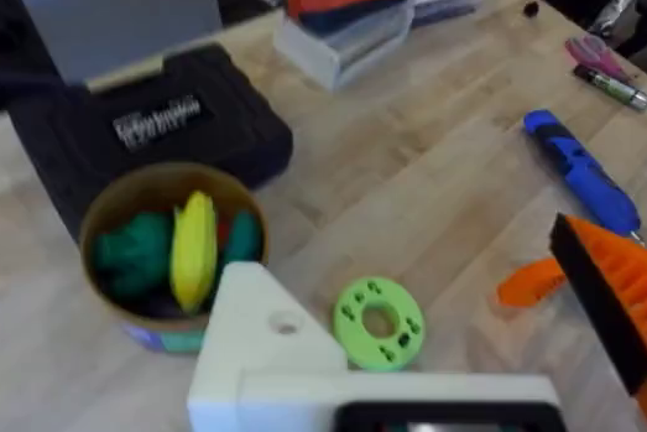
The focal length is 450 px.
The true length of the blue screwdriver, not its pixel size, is 8.7in.
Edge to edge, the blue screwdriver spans 1.8in.
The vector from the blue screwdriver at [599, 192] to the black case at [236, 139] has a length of 17.4in.
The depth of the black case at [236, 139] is 17.9in.
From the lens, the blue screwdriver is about 22.1in away.
